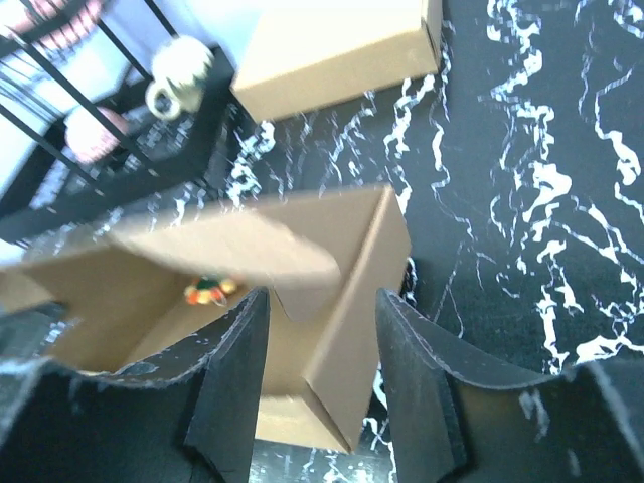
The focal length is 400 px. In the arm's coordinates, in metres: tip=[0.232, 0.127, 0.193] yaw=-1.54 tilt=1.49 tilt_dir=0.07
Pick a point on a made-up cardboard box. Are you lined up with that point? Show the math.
Made-up cardboard box: pixel (323, 367)
Spot straight below the gripper: (444, 398)
Gap right in the picture ≈ -0.026 m
Gap up in the picture ≈ -0.009 m (as if seen from straight overhead; perspective puts the point's pixel above the landing spot)
Picture right, in the arm's axes = (cos(yaw), sin(yaw)) = (cos(-1.54), sin(-1.54)) = (0.031, -1.000)
Picture up, in the arm's axes = (-sin(yaw), cos(yaw)) = (1.000, 0.031)
Move = gap right × picture right + gap up × picture up = -0.026 × (0.031, -1.000) + (-0.009) × (1.000, 0.031) = (-0.010, 0.026) m
New position = tip + move = (0.232, 0.127) + (-0.010, 0.026) = (0.222, 0.153) m
Length of the move = √((-0.010)² + 0.026²) = 0.028 m
Lined up (within 0.02 m)? 0.028 ≥ 0.02, so no
